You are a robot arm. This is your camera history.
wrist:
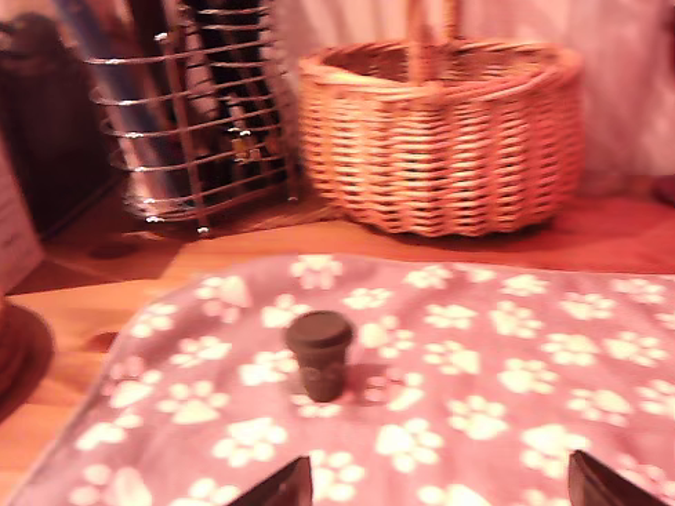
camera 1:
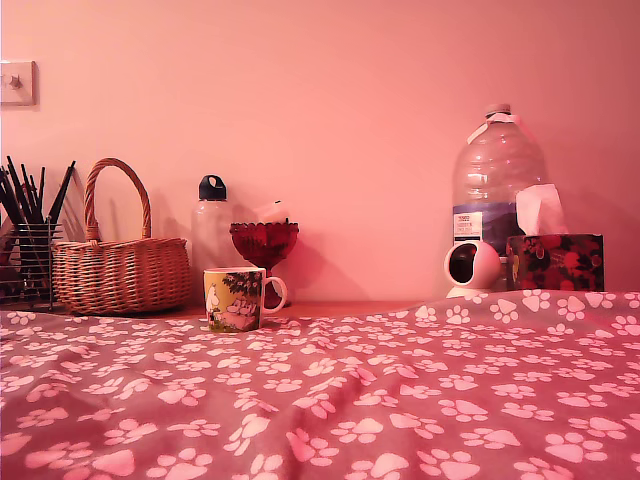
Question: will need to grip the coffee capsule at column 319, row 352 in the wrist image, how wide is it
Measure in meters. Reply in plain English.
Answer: Close to 0.03 m.

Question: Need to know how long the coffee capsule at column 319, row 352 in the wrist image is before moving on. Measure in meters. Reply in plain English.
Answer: 0.05 m, roughly.

